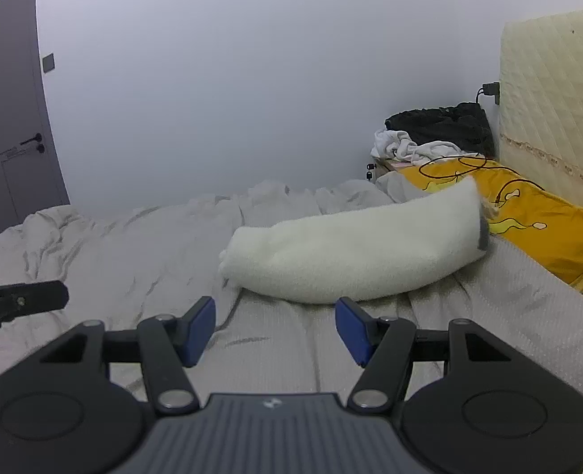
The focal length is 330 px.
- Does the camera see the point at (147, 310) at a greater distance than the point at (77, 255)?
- no
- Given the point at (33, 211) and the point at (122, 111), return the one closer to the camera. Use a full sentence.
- The point at (33, 211) and the point at (122, 111) differ in depth, and the closer of them is the point at (122, 111).
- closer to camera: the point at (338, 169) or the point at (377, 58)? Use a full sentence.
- Of the point at (338, 169) and the point at (377, 58), the one in front from the camera's view is the point at (377, 58).
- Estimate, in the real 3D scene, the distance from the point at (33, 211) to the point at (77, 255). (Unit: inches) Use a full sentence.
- Between the point at (33, 211) and the point at (77, 255), the distance is 49.8 in.
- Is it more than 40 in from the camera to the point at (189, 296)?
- no
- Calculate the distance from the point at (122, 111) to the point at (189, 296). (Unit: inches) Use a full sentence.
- Between the point at (122, 111) and the point at (189, 296), the distance is 44.3 in.
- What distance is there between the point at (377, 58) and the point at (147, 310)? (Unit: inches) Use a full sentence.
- As the crow flies, the point at (377, 58) to the point at (147, 310) is 45.4 in.
